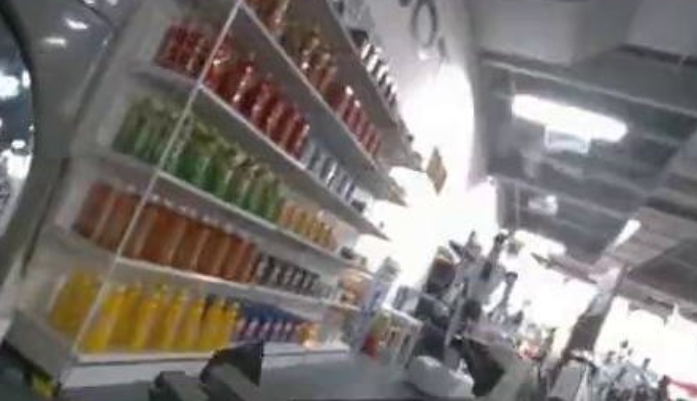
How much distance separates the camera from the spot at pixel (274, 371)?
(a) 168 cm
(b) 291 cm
(b)
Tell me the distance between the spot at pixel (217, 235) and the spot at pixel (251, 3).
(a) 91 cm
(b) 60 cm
(a)
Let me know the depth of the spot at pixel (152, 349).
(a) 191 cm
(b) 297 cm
(a)
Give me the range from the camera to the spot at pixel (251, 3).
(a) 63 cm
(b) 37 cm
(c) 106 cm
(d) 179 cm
(d)
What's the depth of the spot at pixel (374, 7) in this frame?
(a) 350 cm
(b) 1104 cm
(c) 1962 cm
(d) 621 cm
(a)
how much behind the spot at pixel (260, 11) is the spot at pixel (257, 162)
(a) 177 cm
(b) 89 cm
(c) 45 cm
(c)
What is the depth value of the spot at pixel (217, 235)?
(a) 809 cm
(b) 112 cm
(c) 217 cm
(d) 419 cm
(c)
